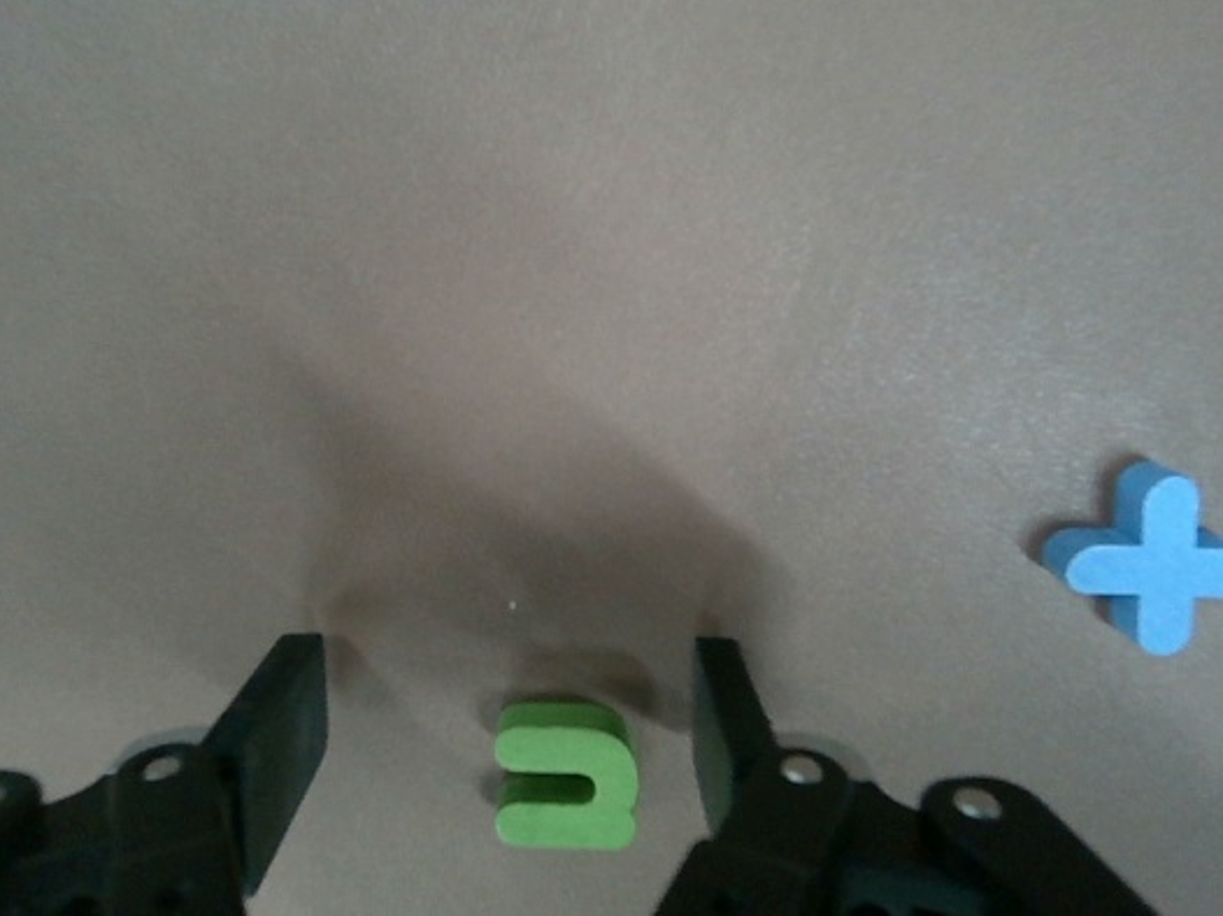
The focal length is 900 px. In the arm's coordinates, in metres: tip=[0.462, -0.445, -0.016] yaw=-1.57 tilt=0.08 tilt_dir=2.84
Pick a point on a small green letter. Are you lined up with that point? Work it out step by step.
Small green letter: pixel (568, 793)
Going straight down, the gripper lands at: (506, 708)
Offset right in the image ≈ 0.012 m
Offset up in the image ≈ -0.008 m
Image right, in the arm's axes = (cos(yaw), sin(yaw)) = (cos(-1.57), sin(-1.57)) = (0.001, -1.000)
Image up, in the arm's axes = (-sin(yaw), cos(yaw)) = (1.000, 0.001)
Move = offset right × image right + offset up × image up = 0.012 × (0.001, -1.000) + (-0.008) × (1.000, 0.001) = (-0.008, -0.012) m
Goal = tip + move = (0.462, -0.445) + (-0.008, -0.012) = (0.454, -0.457) m
Length of the move = √((-0.008)² + (-0.012)²) = 0.014 m
Lined up (within 0.02 m)? 0.014 < 0.02, so yes
